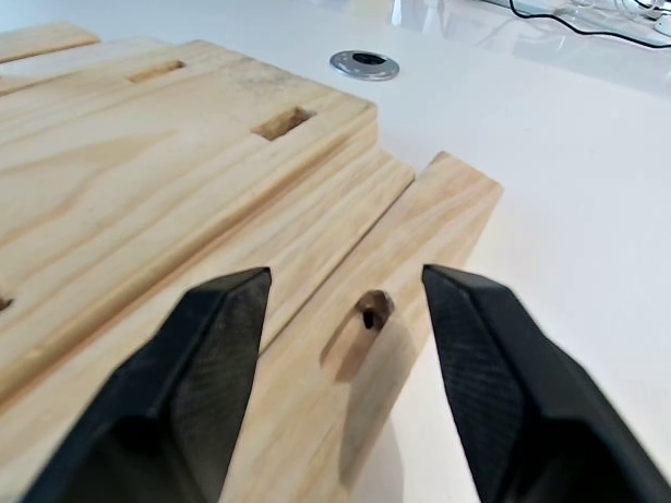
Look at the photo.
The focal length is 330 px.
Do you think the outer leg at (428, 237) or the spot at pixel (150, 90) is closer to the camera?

the outer leg at (428, 237)

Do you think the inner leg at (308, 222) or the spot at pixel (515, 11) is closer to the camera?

the inner leg at (308, 222)

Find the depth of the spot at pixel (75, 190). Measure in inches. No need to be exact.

about 5 in

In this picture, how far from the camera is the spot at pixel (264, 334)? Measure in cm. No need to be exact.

about 10 cm

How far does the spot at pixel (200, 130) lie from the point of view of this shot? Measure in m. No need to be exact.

about 0.15 m

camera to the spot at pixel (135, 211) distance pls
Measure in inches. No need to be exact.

about 4 in

